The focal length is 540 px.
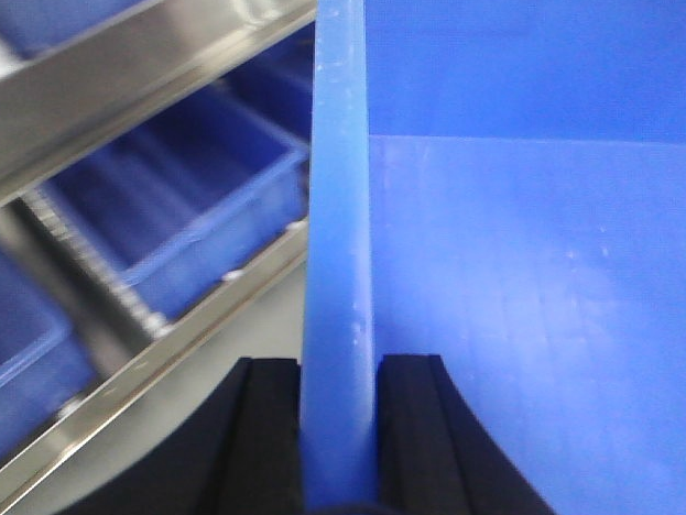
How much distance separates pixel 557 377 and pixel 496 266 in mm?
64

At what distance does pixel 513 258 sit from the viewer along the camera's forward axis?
0.299 m

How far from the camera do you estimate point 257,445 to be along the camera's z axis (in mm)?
87

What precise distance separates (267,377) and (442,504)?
0.138ft

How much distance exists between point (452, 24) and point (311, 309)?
0.232 metres

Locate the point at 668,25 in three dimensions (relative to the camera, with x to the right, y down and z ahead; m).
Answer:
(0.179, -0.128, 0.300)

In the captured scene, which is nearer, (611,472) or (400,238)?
(611,472)

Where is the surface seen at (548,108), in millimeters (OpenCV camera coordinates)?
(118, -86, 313)

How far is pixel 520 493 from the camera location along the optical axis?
2.93 inches

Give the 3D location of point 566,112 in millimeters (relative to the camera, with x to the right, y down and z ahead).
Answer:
(128, -83, 314)

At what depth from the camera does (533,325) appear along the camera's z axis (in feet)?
0.965

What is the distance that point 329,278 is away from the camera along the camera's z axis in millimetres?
111

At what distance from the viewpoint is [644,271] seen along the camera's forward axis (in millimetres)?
319

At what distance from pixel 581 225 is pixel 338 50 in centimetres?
22.0

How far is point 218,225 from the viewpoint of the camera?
0.863 m

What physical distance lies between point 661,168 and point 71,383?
80.1cm

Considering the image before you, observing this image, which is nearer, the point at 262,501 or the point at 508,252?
the point at 262,501

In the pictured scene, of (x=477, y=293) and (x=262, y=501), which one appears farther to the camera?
(x=477, y=293)

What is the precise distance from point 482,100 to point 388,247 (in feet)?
0.328

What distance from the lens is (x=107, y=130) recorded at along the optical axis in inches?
19.93

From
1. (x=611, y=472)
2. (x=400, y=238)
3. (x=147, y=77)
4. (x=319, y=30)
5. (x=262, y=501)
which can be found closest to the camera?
(x=262, y=501)

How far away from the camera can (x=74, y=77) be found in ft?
1.457

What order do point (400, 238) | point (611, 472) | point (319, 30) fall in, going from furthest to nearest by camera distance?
point (400, 238) → point (611, 472) → point (319, 30)
